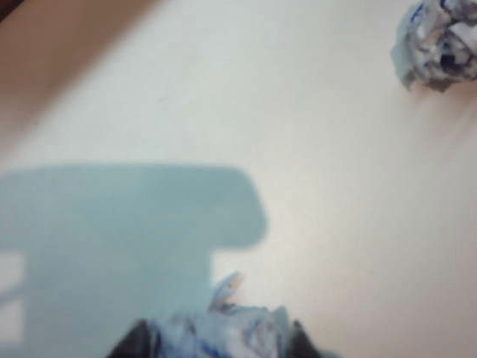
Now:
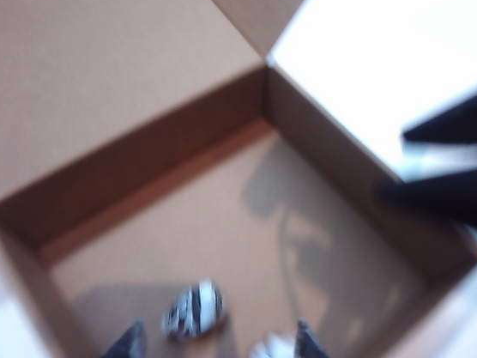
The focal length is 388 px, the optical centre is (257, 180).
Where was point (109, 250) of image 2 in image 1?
out of view
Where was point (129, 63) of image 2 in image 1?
out of view
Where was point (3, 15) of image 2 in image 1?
out of view
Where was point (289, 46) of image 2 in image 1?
out of view
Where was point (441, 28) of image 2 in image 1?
out of view
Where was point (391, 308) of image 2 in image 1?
out of view
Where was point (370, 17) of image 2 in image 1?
out of view
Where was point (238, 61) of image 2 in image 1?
out of view
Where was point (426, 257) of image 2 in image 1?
out of view
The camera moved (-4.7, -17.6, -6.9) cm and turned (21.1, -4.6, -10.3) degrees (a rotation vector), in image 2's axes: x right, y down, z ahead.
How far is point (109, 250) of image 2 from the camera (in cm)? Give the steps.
In image 1: out of view, so can't triangulate
Depth by eye ≈ 26.8 cm
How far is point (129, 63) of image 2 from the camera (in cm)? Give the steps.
In image 1: out of view, so can't triangulate
Depth by eye ≈ 26.4 cm
